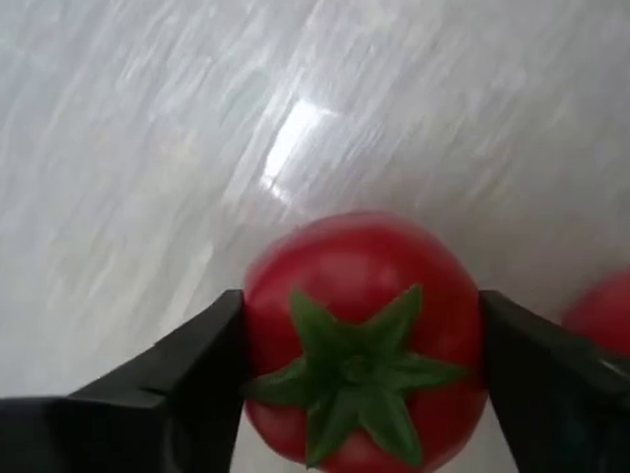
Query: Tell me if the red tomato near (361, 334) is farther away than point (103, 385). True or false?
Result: true
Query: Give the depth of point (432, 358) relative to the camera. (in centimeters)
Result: 8.9 cm
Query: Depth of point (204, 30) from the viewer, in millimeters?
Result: 141 mm
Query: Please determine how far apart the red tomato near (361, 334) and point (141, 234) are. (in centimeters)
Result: 9.8 cm
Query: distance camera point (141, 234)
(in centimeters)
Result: 15.0 cm
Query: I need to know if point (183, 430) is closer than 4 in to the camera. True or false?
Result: true
